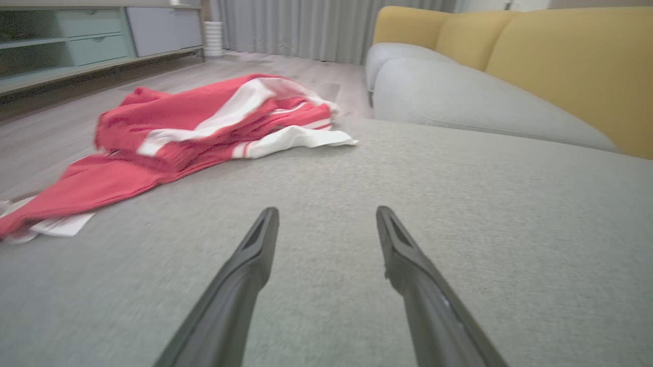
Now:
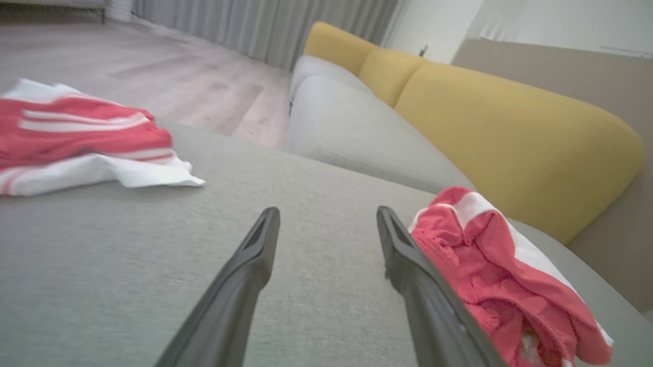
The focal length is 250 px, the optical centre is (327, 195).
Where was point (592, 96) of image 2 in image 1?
out of view
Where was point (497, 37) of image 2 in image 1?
out of view
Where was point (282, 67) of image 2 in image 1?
[353, 62]
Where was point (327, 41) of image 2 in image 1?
[396, 23]
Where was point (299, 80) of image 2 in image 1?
[376, 68]
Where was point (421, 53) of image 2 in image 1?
[507, 6]
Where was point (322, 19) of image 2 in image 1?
[386, 4]
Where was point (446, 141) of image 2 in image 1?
[559, 93]
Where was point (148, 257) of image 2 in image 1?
[345, 186]
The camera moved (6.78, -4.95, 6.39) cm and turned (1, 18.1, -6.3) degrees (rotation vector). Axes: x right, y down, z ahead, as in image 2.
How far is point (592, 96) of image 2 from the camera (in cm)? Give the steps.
Same point in image 1: out of view, so can't triangulate
Estimated depth ≈ 82.8 cm
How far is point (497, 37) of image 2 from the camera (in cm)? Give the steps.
Same point in image 1: out of view, so can't triangulate
Estimated depth ≈ 159.4 cm
